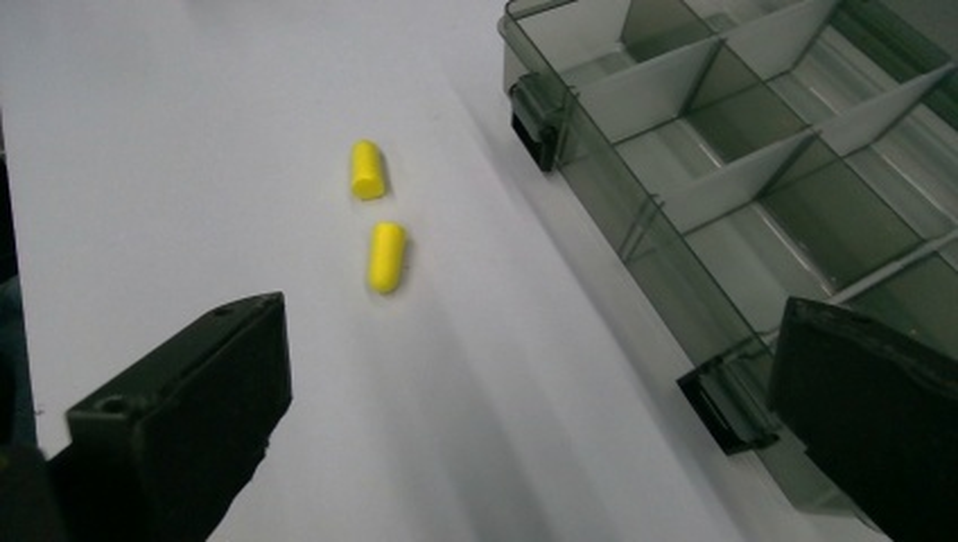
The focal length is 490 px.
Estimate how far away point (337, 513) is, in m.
0.149
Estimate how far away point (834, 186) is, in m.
0.158
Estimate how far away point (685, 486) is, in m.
0.152
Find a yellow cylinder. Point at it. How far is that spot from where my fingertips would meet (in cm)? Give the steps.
Where the fingertips would meet: at (517, 299), depth ≈ 11.2 cm
Yellow cylinder: at (387, 247), depth ≈ 17.5 cm
Forward = object depth − fingertip depth = 17.5 − 11.2 = 6.3 cm
Right of the fingertips ≈ -4.1 cm
Down from the fingertips ≈ -1.5 cm
Straight-line distance = √(forward² + right² + down²) = √(6.3² + (-4.1)² + (-1.5)²) = 7.7 cm
